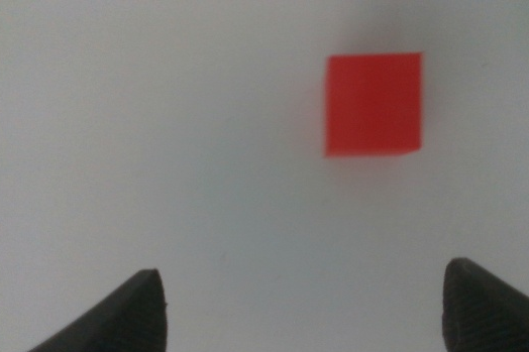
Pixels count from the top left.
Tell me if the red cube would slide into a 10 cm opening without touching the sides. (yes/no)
Yes
